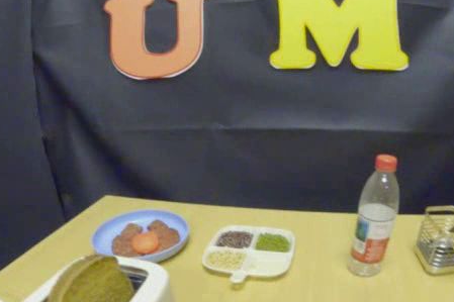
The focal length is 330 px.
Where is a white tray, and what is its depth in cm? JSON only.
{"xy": [263, 264], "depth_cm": 52.1}
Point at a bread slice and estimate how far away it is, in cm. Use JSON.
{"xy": [93, 292], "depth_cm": 21.2}
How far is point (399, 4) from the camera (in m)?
0.658
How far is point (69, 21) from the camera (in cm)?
76.7
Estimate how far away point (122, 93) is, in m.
0.844
